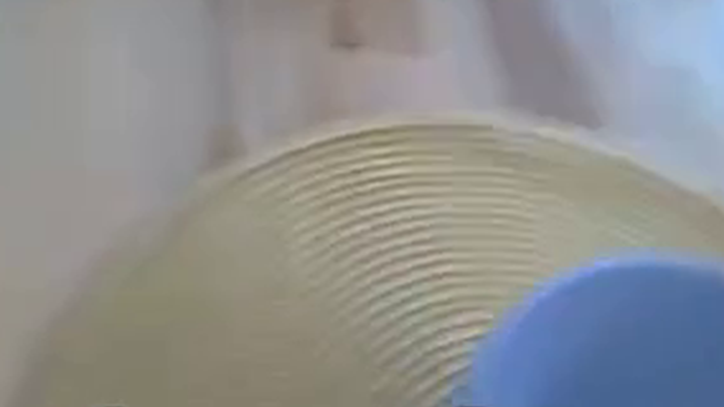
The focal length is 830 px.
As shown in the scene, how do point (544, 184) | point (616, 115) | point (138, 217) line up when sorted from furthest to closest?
point (616, 115) → point (544, 184) → point (138, 217)

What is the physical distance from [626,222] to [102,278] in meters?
0.210

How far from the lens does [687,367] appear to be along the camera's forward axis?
0.266 m

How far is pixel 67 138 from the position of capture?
0.288m

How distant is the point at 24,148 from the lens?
0.279m

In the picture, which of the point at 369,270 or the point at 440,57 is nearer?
the point at 369,270

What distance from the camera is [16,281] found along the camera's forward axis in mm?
252

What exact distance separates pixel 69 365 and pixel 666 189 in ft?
0.838

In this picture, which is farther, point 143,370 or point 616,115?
point 616,115

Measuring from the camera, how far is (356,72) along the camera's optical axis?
0.352 m

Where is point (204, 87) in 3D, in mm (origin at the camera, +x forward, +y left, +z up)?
(321, 62, 45)

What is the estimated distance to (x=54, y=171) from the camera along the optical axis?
279mm

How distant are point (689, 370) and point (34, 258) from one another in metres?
0.209

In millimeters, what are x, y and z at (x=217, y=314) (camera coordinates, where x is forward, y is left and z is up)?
(268, 48, -36)

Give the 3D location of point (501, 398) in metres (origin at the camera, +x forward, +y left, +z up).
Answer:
(0.214, -0.035, -0.050)

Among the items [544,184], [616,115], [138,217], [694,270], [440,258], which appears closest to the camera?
[694,270]

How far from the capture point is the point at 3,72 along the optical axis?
29.4 cm

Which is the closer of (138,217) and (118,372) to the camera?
(118,372)

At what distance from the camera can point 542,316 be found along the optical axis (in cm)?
22.5

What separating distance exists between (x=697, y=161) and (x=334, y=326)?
195 mm

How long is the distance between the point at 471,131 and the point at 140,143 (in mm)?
135

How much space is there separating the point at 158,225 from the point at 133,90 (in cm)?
6.0

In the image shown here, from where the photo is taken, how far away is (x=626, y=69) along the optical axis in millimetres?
408
